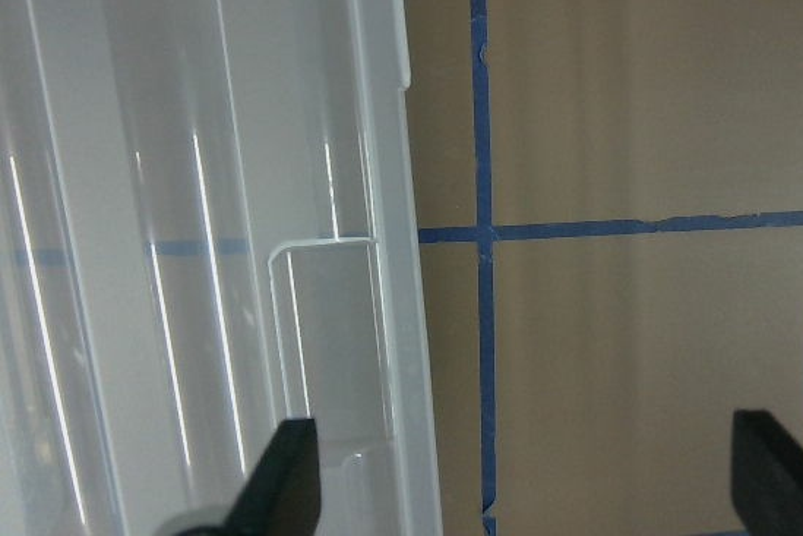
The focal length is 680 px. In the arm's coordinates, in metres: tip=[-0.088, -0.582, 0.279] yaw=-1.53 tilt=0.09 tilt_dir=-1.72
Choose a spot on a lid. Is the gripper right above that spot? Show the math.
Lid: at (209, 264)
Where the gripper would land: (453, 228)
Error right in the image ≈ -0.153 m
Error up in the image ≈ -0.018 m
Image right, in the arm's axes = (cos(yaw), sin(yaw)) = (cos(-1.53), sin(-1.53)) = (0.041, -0.999)
Image up, in the arm's axes = (-sin(yaw), cos(yaw)) = (0.999, 0.041)
Move = error right × image right + error up × image up = -0.153 × (0.041, -0.999) + (-0.018) × (0.999, 0.041) = (-0.024, 0.152) m
New position = tip + move = (-0.088, -0.582) + (-0.024, 0.152) = (-0.112, -0.430) m
Length of the move = √((-0.024)² + 0.152²) = 0.154 m
Lined up (within 0.02 m)? 0.154 ≥ 0.02, so no
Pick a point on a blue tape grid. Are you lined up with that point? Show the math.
Blue tape grid: at (483, 235)
Where the gripper would land: (453, 228)
Error right in the image ≈ 0.020 m
Error up in the image ≈ -0.005 m
Image right, in the arm's axes = (cos(yaw), sin(yaw)) = (cos(-1.53), sin(-1.53)) = (0.041, -0.999)
Image up, in the arm's axes = (-sin(yaw), cos(yaw)) = (0.999, 0.041)
Move = error right × image right + error up × image up = 0.020 × (0.041, -0.999) + (-0.005) × (0.999, 0.041) = (-0.004, -0.020) m
New position = tip + move = (-0.088, -0.582) + (-0.004, -0.020) = (-0.092, -0.602) m
Length of the move = √((-0.004)² + (-0.020)²) = 0.02040 m
Lined up (within 0.02 m)? 0.02040 ≥ 0.02, so no
